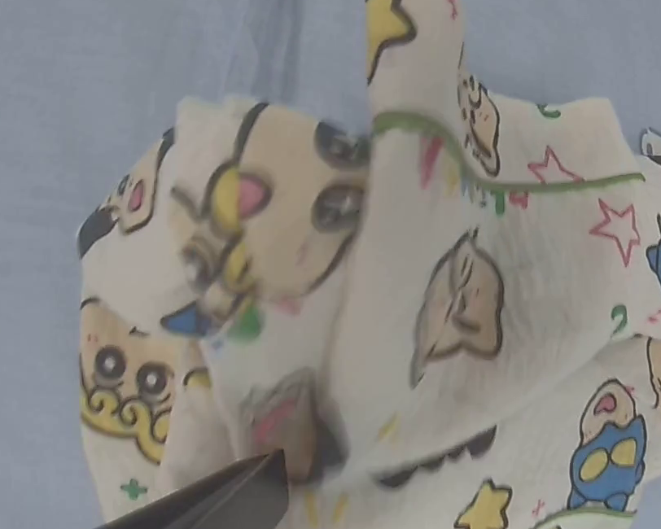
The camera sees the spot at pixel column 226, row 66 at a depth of 0.14 metres.
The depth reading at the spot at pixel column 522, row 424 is 0.12 metres.
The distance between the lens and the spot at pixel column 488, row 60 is 0.16 metres.
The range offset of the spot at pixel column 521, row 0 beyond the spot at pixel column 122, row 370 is 0.05 metres.
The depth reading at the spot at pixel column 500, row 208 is 0.12 metres.
